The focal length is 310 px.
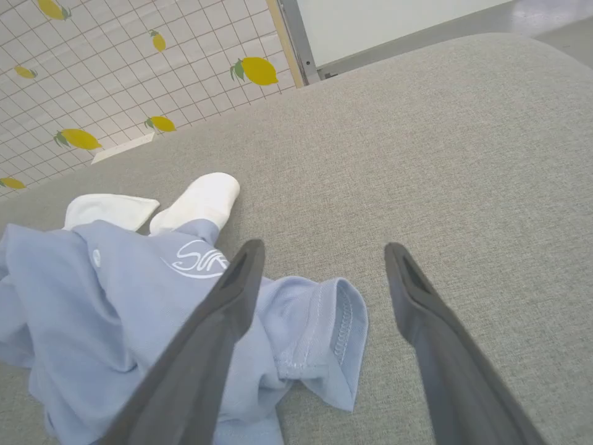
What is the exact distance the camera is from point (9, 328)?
21.7 cm

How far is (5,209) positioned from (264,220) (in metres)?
0.43

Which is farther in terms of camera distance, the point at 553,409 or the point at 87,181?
the point at 87,181

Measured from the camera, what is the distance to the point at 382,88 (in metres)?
0.34

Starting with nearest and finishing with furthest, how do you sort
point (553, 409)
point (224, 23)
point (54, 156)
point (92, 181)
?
point (553, 409), point (92, 181), point (224, 23), point (54, 156)

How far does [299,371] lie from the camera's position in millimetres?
148

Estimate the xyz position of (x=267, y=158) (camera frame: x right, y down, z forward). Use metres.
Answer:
(-0.029, -0.066, 0.315)

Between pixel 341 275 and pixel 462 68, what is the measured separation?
275 millimetres

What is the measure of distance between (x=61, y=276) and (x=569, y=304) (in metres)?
0.31

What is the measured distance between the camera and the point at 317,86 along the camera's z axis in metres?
0.39

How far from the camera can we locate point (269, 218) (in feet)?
0.86

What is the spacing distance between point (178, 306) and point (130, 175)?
0.928 feet

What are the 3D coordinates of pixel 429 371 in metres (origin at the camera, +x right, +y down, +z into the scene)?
(0.032, 0.036, 0.071)

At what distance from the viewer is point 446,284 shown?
18.9 cm

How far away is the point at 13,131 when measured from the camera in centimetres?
90.1

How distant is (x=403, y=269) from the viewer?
92mm

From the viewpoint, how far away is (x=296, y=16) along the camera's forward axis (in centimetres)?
87.7

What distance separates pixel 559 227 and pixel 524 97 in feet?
0.49

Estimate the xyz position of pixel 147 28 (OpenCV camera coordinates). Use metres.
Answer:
(-0.357, -0.466, 0.737)

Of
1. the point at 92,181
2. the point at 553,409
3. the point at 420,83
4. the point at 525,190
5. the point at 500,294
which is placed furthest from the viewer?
the point at 92,181

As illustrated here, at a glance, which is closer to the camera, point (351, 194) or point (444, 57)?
point (351, 194)

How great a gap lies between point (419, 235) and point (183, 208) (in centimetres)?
18.9

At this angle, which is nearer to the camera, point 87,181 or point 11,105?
point 87,181
